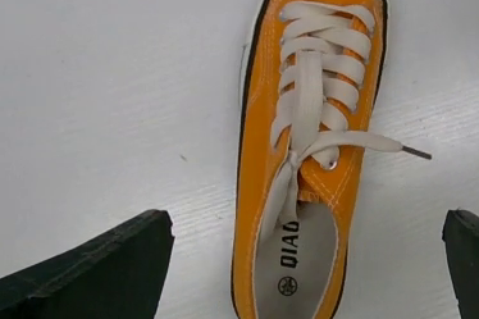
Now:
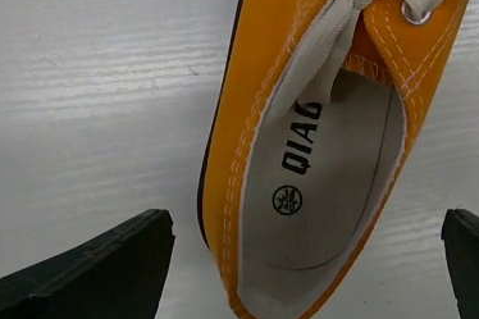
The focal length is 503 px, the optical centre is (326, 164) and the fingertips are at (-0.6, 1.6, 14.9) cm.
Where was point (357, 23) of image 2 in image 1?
[297, 176]
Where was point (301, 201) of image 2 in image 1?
[296, 285]
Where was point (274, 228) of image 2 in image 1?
[281, 304]
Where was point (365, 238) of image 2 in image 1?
[333, 296]
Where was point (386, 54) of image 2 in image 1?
[316, 189]
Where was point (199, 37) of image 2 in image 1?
[219, 196]
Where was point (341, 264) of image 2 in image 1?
[316, 312]
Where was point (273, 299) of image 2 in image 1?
out of view
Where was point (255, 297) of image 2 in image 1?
out of view
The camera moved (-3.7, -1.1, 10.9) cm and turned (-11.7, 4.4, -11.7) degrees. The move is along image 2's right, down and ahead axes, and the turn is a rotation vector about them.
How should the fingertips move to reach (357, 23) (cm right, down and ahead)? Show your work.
Match in image 1: (297, 176)
Lens distortion: small
With the camera's turn undone = (297, 176) rotated by (11.7, -4.4, 11.7) degrees = (266, 62)
Shift in x = 266 − 357 = -91 px
Pixels from centre = 266 − 326 = -60 px
Depth = (focal length × move right − pixels from centre × move ahead) / shift = (503 × (-3.7) − (-60) × 10.9) / (-91) = (-1861.1 − (-654)) / (-91) = -1207.1 / (-91) = 13.3 cm
Right of the camera = (x − centre x) × depth / focal length = (357 − 326) × 13.3 / 503 = 0.8 cm
Down from the camera = (y − centre y) × depth / focal length = (23 − 164) × 13.3 / 503 = -3.7 cm
Offset = (right, down, depth) − fingertips = (0.8, -3.7, 13.3) − (-0.6, 1.6, 14.9) = (1.4, -5.3, -1.6) cm
Between the fingers? no
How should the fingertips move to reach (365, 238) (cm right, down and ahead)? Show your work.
Match in image 1: (333, 296)
Lens distortion: small
With the camera's turn undone = (333, 296) rotated by (11.7, -4.4, 11.7) degrees = (279, 186)
Shift in x = 279 − 365 = -86 px
Pixels from centre = 279 − 326 = -47 px
Depth = (focal length × move right − pixels from centre × move ahead) / shift = (503 × (-3.7) − (-47) × 10.9) / (-86) = (-1861.1 − (-512.3)) / (-86) = -1348.8 / (-86) = 15.7 cm
Right of the camera = (x − centre x) × depth / focal length = (365 − 326) × 15.7 / 503 = 1.2 cm
Down from the camera = (y − centre y) × depth / focal length = (238 − 164) × 15.7 / 503 = 2.3 cm
Offset = (right, down, depth) − fingertips = (1.2, 2.3, 15.7) − (-0.6, 1.6, 14.9) = (1.8, 0.7, 0.8) cm
Between the fingers? maybe
